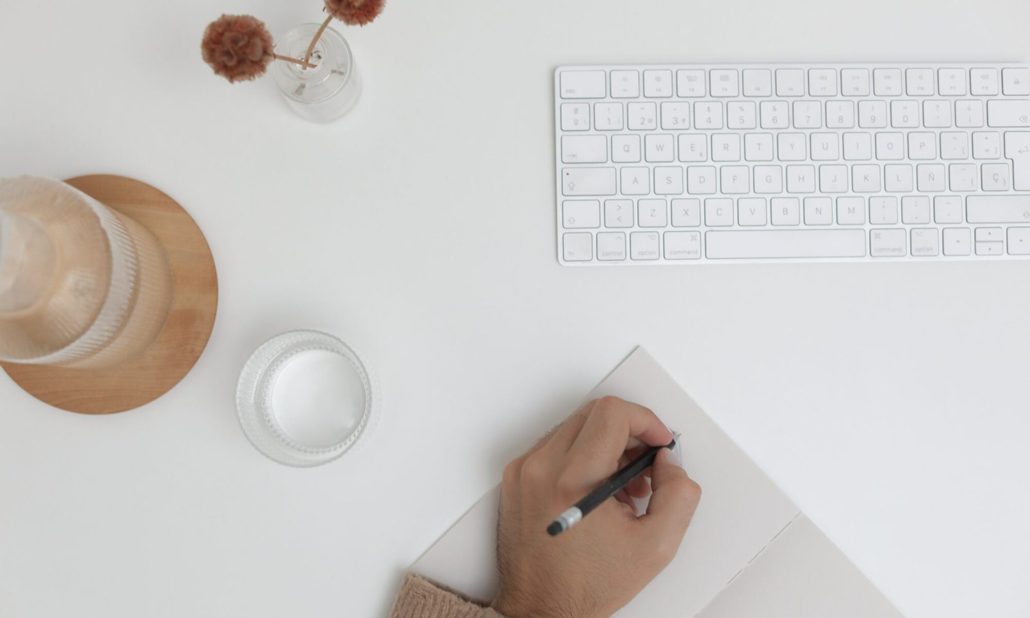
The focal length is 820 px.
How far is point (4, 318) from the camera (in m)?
0.39
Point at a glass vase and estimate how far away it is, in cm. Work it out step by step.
Position in the image: (319, 80)
Endpoints: (297, 27), (336, 118)
Span in the image = √((336 − 297)² + (118 − 27)²) = 99 px
Actual span ≈ 5.6 cm
Depth = focal length × actual span ÷ span in the image = 820 × 5.6 ÷ 99 = 46.4 cm
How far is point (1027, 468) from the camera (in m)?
0.49
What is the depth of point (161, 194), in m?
0.47
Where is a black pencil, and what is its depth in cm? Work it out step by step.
Position in the image: (607, 489)
Endpoints: (548, 533), (678, 435)
Span in the image = √((678 − 548)² + (533 − 435)²) = 163 px
Actual span ≈ 8.6 cm
Depth = focal length × actual span ÷ span in the image = 820 × 8.6 ÷ 163 = 43.3 cm
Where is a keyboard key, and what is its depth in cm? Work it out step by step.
Position in the image: (785, 244)
Endpoints: (707, 244), (863, 242)
Span in the image = √((863 − 707)² + (244 − 242)²) = 156 px
Actual span ≈ 9.2 cm
Depth = focal length × actual span ÷ span in the image = 820 × 9.2 ÷ 156 = 48.4 cm
